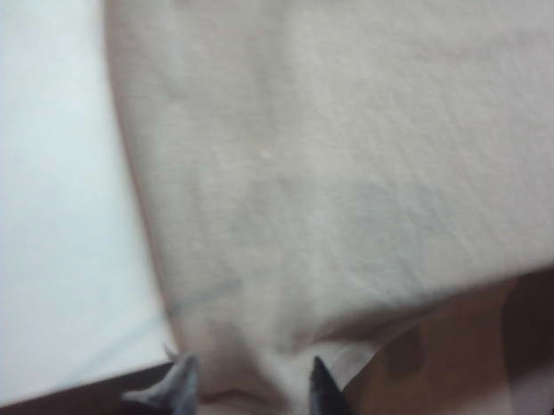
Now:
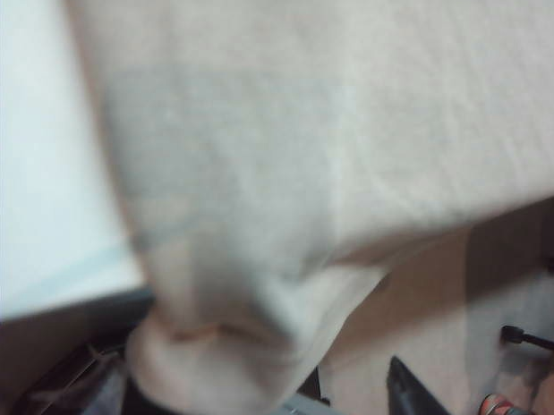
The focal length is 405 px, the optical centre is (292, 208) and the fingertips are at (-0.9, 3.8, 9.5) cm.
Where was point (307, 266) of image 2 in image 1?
[296, 341]
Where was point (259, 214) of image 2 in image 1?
[257, 304]
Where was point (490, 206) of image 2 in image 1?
[453, 288]
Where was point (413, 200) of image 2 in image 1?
[381, 287]
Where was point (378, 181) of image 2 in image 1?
[349, 275]
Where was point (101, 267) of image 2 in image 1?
[143, 338]
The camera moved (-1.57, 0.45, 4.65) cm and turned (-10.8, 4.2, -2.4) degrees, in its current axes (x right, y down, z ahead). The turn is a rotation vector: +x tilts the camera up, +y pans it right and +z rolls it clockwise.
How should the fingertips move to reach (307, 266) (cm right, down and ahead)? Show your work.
In image 1: (296, 341)
Lens distortion: small
With the camera's turn undone = (296, 341) rotated by (10.8, -4.2, 2.4) degrees = (263, 260)
Parallax in x = 263 - 307 = -44 px
Pixels from centre = 263 - 292 = -29 px
Depth = (focal length * move right - pixels from centre * move ahead) / parallax = (405 * (-1.57) - (-29) * 4.65) / (-44) = (-635.85 - (-134.85)) / (-44) = -501 / (-44) = 11.4 cm
Right of the camera = (x - centre x) * depth / focal length = (307 - 292) * 11.4 / 405 = 0.4 cm
Down from the camera = (y - centre y) * depth / focal length = (266 - 208) * 11.4 / 405 = 1.6 cm
From the fingertips = (right, down, depth) - fingertips = (0.4, 1.6, 11.4) - (-0.9, 3.8, 9.5) = (1.3, -2.2, 1.9) cm
Between the fingers? no
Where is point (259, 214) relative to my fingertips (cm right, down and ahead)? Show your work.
In image 1: (257, 304)
Lens distortion: small
With the camera's turn undone = (257, 304) rotated by (10.8, -4.2, 2.4) degrees = (226, 224)
Parallax in x = 226 - 259 = -33 px
Pixels from centre = 226 - 292 = -66 px
Depth = (focal length * move right - pixels from centre * move ahead) / parallax = (405 * (-1.57) - (-66) * 4.65) / (-33) = (-635.85 - (-306.9)) / (-33) = -328.95 / (-33) = 10.0 cm
Right of the camera = (x - centre x) * depth / focal length = (259 - 292) * 10.0 / 405 = -0.8 cm
Down from the camera = (y - centre y) * depth / focal length = (214 - 208) * 10.0 / 405 = 0.1 cm
From the fingertips = (right, down, depth) - fingertips = (-0.8, 0.1, 10.0) - (-0.9, 3.8, 9.5) = (0.1, -3.7, 0.5) cm
Between the fingers? no
